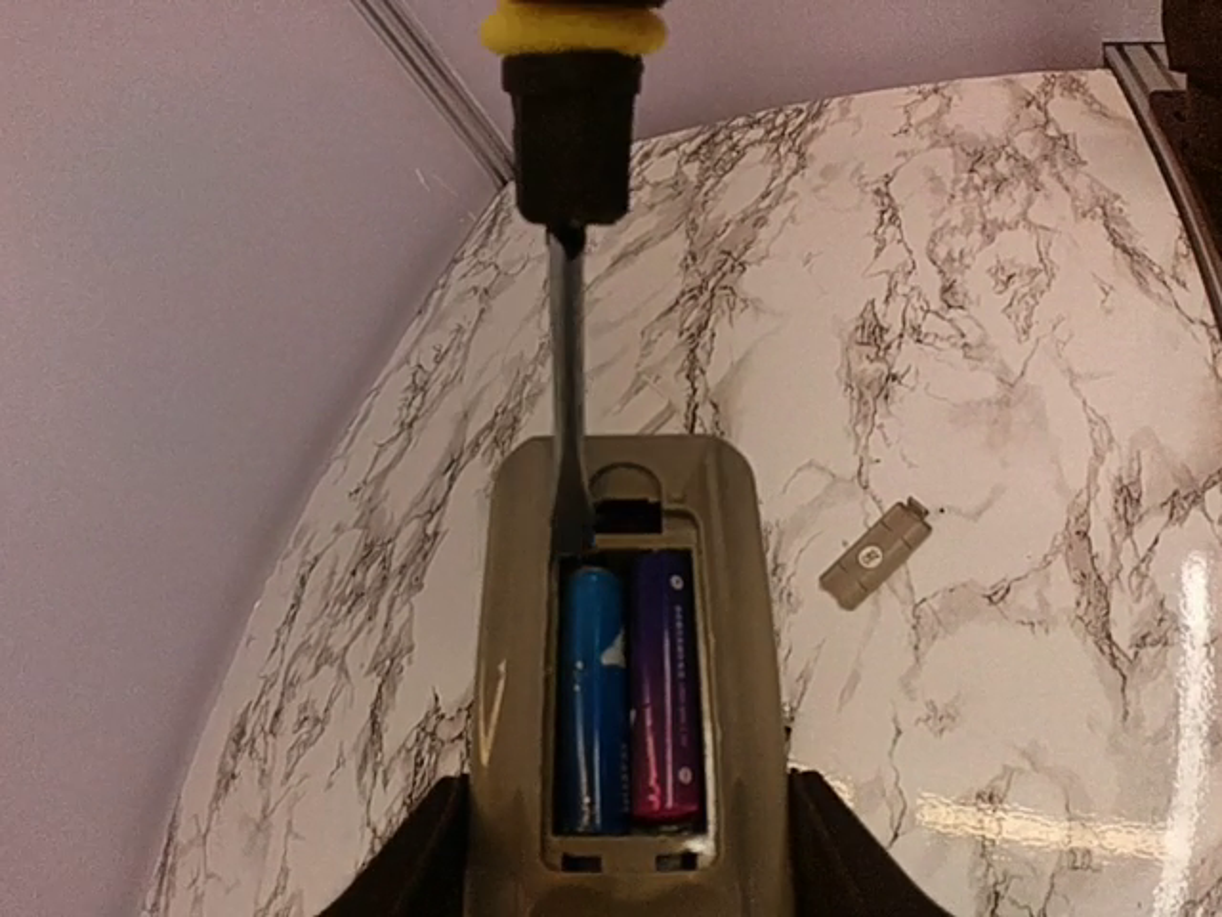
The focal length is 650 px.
Input: How much jaw opening does the blue battery near x=592, y=667 require?
Output: 0.01 m
Input: How far away from the viewer does the purple battery near x=663, y=677 sit?
Output: 0.09 m
